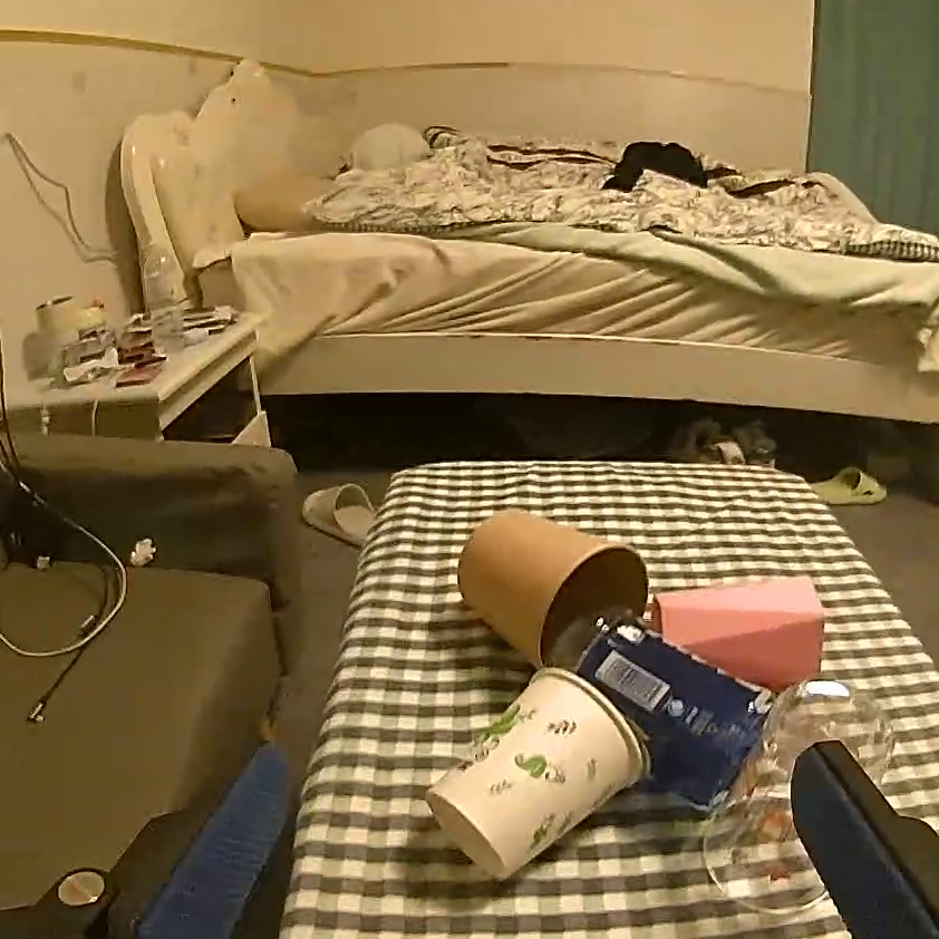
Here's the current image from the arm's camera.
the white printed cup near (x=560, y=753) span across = 5.8 cm.
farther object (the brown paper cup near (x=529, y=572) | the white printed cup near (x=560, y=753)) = The brown paper cup.
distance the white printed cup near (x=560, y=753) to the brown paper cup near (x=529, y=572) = 11.5 cm.
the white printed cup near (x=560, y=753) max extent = 9.2 cm.
